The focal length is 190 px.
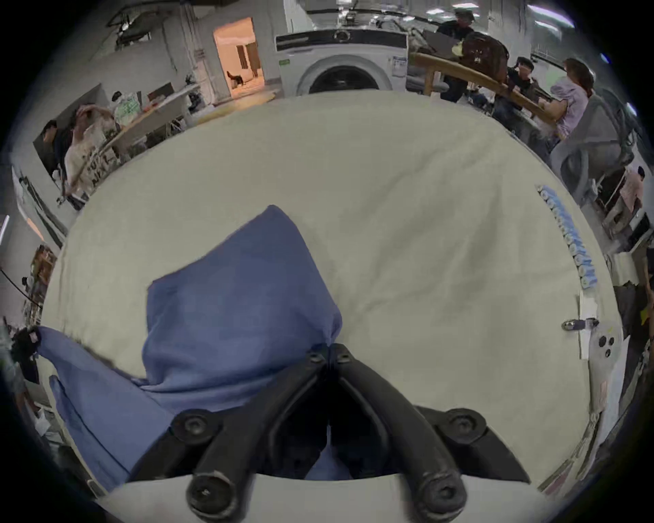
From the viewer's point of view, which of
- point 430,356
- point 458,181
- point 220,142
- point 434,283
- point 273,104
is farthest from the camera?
point 273,104

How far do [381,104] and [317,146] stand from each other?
0.978 ft

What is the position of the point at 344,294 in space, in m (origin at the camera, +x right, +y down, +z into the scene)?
(0.012, 0.023, 0.132)

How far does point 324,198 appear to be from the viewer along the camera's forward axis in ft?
0.60

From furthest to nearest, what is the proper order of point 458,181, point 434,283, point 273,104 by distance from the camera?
point 273,104 → point 458,181 → point 434,283

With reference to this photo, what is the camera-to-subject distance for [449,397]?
90 millimetres

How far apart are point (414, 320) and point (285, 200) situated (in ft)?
0.52

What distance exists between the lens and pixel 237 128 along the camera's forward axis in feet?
1.16

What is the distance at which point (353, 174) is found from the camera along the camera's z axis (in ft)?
0.65

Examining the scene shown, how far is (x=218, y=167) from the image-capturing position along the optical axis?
0.25 metres

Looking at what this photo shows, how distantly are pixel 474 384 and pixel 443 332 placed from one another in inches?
1.88

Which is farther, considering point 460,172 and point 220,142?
point 220,142

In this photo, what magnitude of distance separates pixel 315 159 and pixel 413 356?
23.3 centimetres

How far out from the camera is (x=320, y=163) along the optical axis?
0.713 ft

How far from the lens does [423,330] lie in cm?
11.4

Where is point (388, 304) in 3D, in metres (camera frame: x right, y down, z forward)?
(0.041, 0.029, 0.125)

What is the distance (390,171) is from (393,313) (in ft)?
0.53

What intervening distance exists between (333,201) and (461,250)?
126 millimetres

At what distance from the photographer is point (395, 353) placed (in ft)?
0.36

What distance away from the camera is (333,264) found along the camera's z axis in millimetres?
144

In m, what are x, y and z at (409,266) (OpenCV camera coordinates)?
(0.062, 0.004, 0.138)

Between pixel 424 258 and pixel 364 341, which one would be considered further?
pixel 424 258

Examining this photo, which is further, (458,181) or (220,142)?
(220,142)
